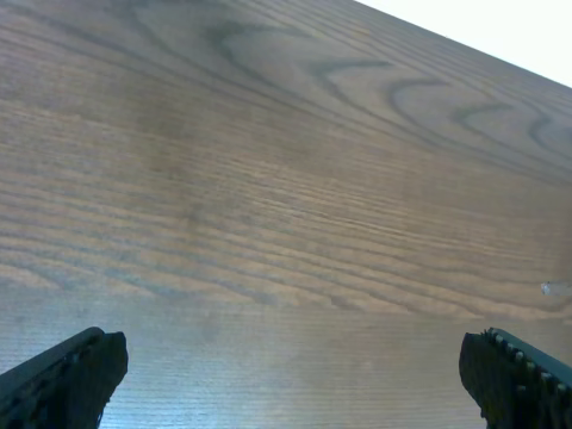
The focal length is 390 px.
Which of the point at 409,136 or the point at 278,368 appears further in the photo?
the point at 409,136

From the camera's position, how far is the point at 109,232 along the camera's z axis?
1.070 ft

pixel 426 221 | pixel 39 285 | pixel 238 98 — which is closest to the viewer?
pixel 39 285

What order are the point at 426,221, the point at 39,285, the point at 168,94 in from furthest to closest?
the point at 426,221 > the point at 168,94 > the point at 39,285

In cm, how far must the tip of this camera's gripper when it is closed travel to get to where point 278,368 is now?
28.9

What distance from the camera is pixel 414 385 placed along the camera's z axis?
411mm

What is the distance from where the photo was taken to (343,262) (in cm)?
40.0

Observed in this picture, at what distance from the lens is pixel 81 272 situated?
0.316 meters

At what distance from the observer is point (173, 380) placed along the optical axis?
0.330 m

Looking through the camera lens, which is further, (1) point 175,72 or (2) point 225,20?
(2) point 225,20

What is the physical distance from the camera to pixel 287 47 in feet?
1.338

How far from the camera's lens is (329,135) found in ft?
1.353

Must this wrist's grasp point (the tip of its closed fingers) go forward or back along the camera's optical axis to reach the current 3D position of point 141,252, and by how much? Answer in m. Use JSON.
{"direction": "forward", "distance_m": 0.238}

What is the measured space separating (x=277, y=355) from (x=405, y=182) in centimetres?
23.6

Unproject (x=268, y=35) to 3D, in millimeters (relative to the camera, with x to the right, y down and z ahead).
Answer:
(-18, -186, 402)

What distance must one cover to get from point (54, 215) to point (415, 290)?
358 mm

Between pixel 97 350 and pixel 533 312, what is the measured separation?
54.9 centimetres

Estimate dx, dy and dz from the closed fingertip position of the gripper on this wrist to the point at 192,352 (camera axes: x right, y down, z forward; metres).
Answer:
(-0.083, 0.086, 0.242)

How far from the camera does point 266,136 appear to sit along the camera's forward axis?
38.7 centimetres

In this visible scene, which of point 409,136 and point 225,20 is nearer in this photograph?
point 225,20

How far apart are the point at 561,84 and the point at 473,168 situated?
9.47 inches

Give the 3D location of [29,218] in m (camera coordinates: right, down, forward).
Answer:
(-0.202, 0.003, 0.308)

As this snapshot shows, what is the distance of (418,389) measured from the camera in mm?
413

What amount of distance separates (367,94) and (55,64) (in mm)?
307

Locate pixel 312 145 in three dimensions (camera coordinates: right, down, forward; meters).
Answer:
(0.028, -0.071, 0.404)

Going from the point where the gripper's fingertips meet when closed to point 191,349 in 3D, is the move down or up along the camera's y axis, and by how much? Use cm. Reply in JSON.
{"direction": "down", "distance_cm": 8.4}

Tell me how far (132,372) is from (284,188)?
21.0 cm
